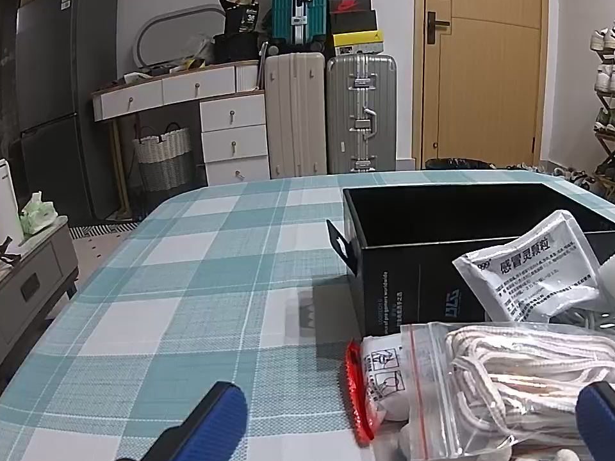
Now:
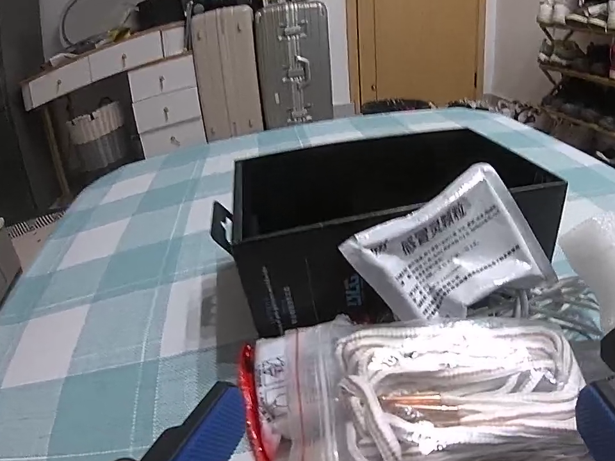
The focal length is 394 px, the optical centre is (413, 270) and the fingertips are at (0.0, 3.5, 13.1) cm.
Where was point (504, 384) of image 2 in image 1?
[579, 376]
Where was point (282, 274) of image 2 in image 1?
[396, 281]
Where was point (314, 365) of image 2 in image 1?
[429, 350]
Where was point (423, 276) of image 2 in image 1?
[514, 293]
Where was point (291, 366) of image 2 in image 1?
[406, 351]
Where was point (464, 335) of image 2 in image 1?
[548, 336]
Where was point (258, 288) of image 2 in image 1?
[375, 290]
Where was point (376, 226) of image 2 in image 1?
[481, 248]
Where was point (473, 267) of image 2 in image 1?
[554, 289]
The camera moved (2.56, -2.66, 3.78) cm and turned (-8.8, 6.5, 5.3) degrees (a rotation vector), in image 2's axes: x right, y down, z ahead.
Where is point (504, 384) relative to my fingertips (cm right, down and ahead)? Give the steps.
In image 1: (579, 376)
Lens distortion: large, but it mostly cancels out here
Corrected for the turn = (579, 376) rotated by (8.8, -6.5, -5.3) degrees = (531, 298)
Disparity in y = 298 − 384 = -86 px
Pixels from centre = 298 − 270 = 28 px
Depth = (focal length × move down − pixels from centre × move ahead) ÷ disparity = (394 × (-2.66) − 28 × 3.78) ÷ (-86) = (-1048.04 − 105.84) ÷ (-86) = -1153.88 ÷ (-86) = 13.4 cm
Right of the camera ≈ 3.3 cm
Down from the camera ≈ 4.1 cm
Offset = (right, down, depth) − fingertips = (3.3, 4.1, 13.4) − (0.0, 3.5, 13.1) = (3.3, 0.6, 0.3) cm
Between the fingers? maybe
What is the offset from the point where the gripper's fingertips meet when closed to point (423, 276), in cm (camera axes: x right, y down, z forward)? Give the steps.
In image 1: (514, 293)
Lens distortion: small
Corrected for the turn = (514, 293) rotated by (8.8, -6.5, -5.3) degrees = (467, 225)
Disparity in y = 225 − 276 = -51 px
Pixels from centre = 225 − 270 = -45 px
Depth = (focal length × move down − pixels from centre × move ahead) ÷ disparity = (394 × (-2.66) − (-45) × 3.78) ÷ (-51) = (-1048.04 − (-170.1)) ÷ (-51) = -877.94 ÷ (-51) = 17.2 cm
Right of the camera = (x − centre x) × depth ÷ focal length = (423 − 413) × 17.2 ÷ 394 = 0.4 cm
Down from the camera = (y − centre y) × depth ÷ focal length = (276 − 270) × 17.2 ÷ 394 = 0.3 cm
Offset = (right, down, depth) − fingertips = (0.4, 0.3, 17.2) − (0.0, 3.5, 13.1) = (0.4, -3.2, 4.1) cm
Between the fingers? no
